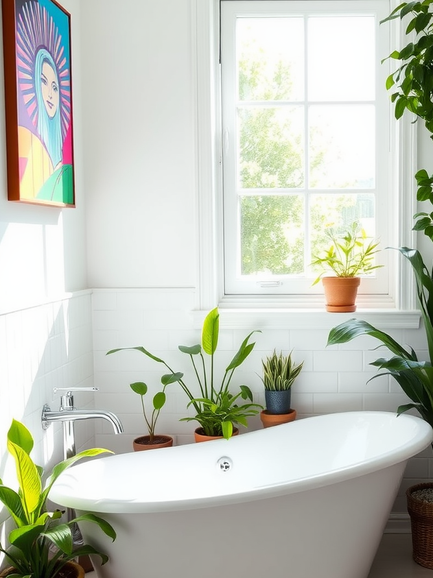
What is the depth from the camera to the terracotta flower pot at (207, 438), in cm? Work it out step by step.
Opposite edges: (193, 435), (238, 434)
Real size across the line of sight ≈ 19.2 cm
Size in the image = √((238 − 193)² + (435 − 434)²) = 45 px
Focal length ≈ 770 px
Depth = focal length × real size / size in the image = 770 × 19.2 / 45 = 328.5 cm
